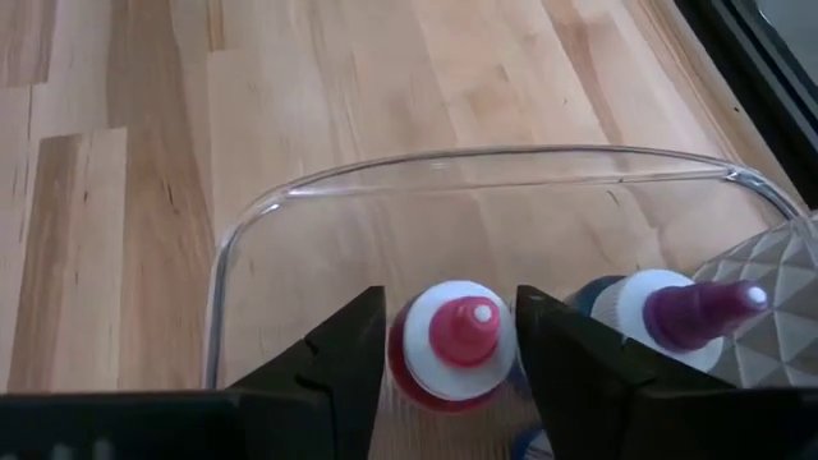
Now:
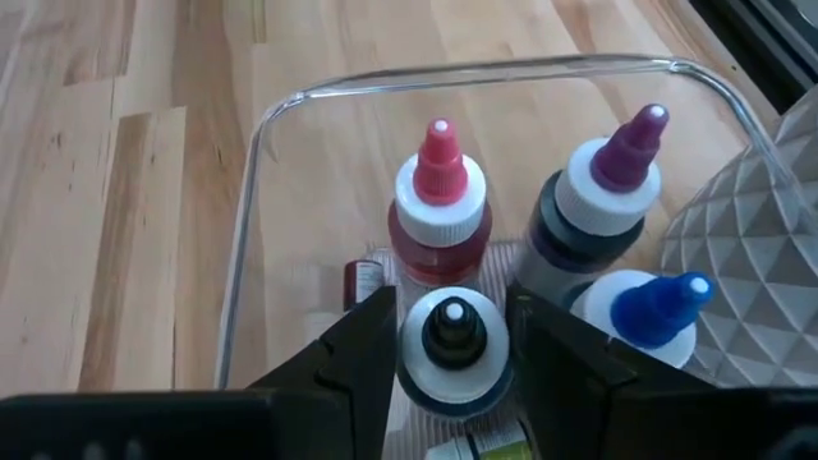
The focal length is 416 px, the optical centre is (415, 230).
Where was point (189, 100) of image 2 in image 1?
[130, 120]
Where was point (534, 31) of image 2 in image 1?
[531, 52]
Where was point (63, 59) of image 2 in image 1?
out of view
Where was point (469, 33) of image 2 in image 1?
[461, 52]
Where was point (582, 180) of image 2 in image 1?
[633, 325]
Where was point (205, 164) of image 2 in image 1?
[152, 204]
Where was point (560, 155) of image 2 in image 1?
[560, 204]
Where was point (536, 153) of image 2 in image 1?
[535, 202]
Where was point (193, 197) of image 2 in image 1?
[138, 247]
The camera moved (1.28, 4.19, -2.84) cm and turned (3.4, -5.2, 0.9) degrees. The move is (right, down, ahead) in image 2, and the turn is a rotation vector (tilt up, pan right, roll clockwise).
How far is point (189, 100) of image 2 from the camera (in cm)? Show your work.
Same point in image 1: (130, 120)
Lens distortion: small
Without the rotation = (130, 120) rotated by (-3.4, 5.2, -0.9) degrees = (184, 155)
Parallax in y = 155 - 100 = 55 px
Pixels from centre = 155 - 230 = -75 px
Depth = (focal length · move down - pixels from centre · move ahead) / parallax = (416 · 4.19 - (-75) · (-2.84)) / 55 = (1743.04 - 213) / 55 = 1530.04 / 55 = 27.8 cm
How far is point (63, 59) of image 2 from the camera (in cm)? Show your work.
Same point in image 1: out of view, so can't triangulate
Depth by eye ≈ 29.7 cm
